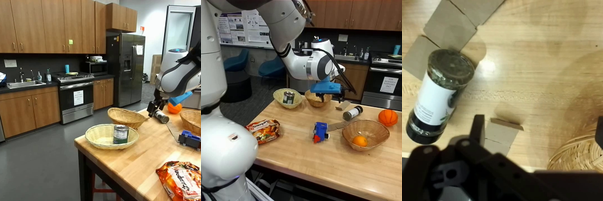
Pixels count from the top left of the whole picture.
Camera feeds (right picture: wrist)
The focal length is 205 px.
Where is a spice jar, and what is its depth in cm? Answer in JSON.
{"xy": [436, 97], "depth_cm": 21.2}
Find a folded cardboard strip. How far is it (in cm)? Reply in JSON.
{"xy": [449, 26], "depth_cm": 21.5}
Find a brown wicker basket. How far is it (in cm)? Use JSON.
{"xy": [576, 156], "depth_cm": 28.0}
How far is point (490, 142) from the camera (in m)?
0.315
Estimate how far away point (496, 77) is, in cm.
24.4
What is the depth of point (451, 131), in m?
0.321
